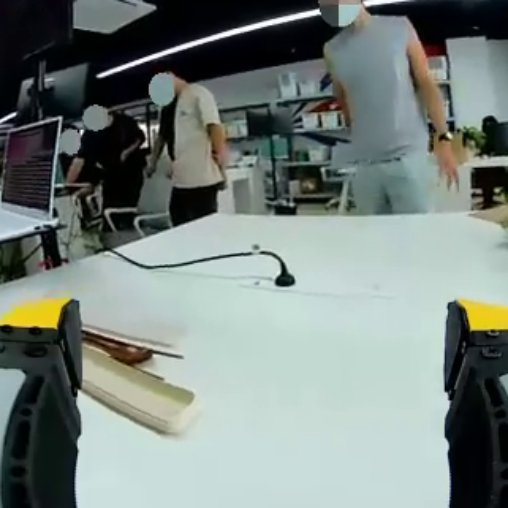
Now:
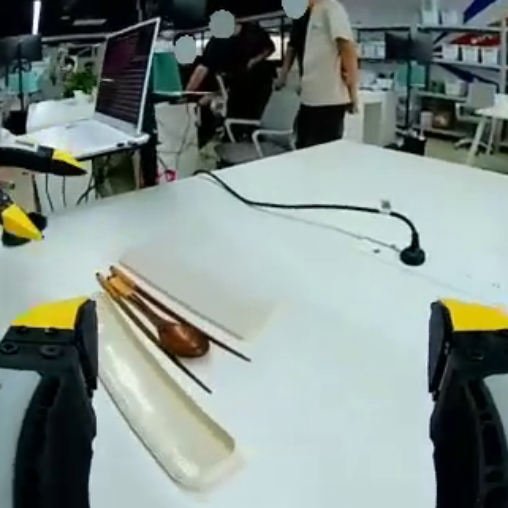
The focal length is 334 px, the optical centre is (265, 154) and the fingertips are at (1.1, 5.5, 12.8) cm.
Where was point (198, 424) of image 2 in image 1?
[161, 396]
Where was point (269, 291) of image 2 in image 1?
[179, 321]
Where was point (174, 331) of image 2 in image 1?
[122, 347]
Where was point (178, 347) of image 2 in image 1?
[129, 358]
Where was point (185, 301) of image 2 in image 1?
[122, 332]
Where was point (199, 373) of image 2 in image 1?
[149, 370]
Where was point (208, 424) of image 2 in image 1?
[167, 395]
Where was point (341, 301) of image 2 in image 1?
[235, 315]
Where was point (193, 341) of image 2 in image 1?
[138, 353]
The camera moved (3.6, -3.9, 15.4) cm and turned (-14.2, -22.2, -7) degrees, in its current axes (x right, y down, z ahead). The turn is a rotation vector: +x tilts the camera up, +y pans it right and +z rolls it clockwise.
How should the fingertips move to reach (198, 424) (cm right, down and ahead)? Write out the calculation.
In image 1: (161, 396)
Lens distortion: too large to triangulate
Estimated depth ≈ 18.9 cm
Right of the camera ≈ -5.1 cm
Down from the camera ≈ 20.8 cm
Offset = (right, down, depth) - fingertips = (-5.1, 20.8, 18.9) - (1.1, 5.5, 12.8) = (-6.2, 15.3, 6.1) cm
Between the fingers? no
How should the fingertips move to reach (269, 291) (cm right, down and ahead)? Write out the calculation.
In image 1: (179, 321)
Lens distortion: too large to triangulate
Estimated depth ≈ 36.9 cm
Right of the camera ≈ 0.5 cm
Down from the camera ≈ 16.2 cm
Offset = (right, down, depth) - fingertips = (0.5, 16.2, 36.9) - (1.1, 5.5, 12.8) = (-0.6, 10.7, 24.1) cm
Between the fingers? no
